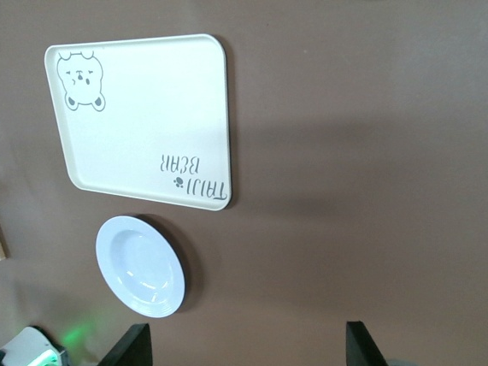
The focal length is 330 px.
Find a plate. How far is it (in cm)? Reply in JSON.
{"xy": [139, 268], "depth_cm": 67.6}
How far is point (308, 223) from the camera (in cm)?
50.0
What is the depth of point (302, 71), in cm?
43.3
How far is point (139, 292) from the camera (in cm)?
68.5
